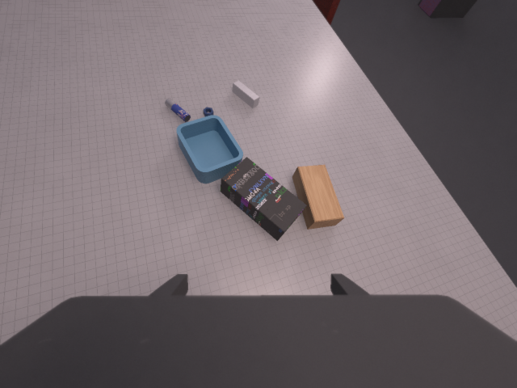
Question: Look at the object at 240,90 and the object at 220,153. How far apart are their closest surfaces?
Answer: Roughly 3.4 in

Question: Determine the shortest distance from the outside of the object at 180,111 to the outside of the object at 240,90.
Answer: Roughly 4.2 in

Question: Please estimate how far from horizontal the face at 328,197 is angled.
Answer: Roughly 0 deg

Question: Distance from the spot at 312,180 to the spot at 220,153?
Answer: Roughly 6.1 in

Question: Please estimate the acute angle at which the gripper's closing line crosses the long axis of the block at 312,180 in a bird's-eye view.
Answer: Roughly 79 deg

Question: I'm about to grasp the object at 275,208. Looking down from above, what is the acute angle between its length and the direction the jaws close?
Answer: Roughly 40 deg

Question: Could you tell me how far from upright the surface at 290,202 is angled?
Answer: Roughly 90 deg

